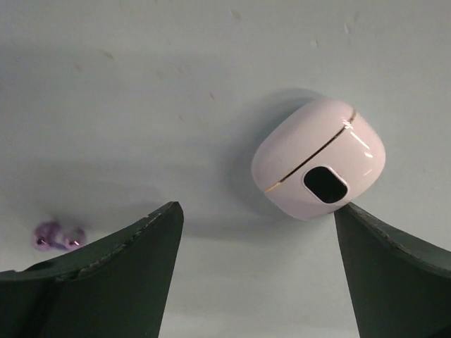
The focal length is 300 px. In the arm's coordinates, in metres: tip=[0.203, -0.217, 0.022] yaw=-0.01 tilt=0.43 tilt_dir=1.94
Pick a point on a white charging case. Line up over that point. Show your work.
White charging case: at (320, 155)
Where the gripper would land: (262, 195)
Offset right in the image ≈ 0.027 m
Offset up in the image ≈ 0.036 m
Image right, in the arm's axes = (cos(yaw), sin(yaw)) = (cos(-0.01), sin(-0.01)) = (1.000, -0.010)
Image up, in the arm's axes = (-sin(yaw), cos(yaw)) = (0.010, 1.000)
Move = offset right × image right + offset up × image up = 0.027 × (1.000, -0.010) + 0.036 × (0.010, 1.000) = (0.027, 0.036) m
Goal = tip + move = (0.203, -0.217) + (0.027, 0.036) = (0.230, -0.181) m
Length of the move = √(0.027² + 0.036²) = 0.045 m
Lined up already (within 0.02 m)? 0.045 ≥ 0.02, so no
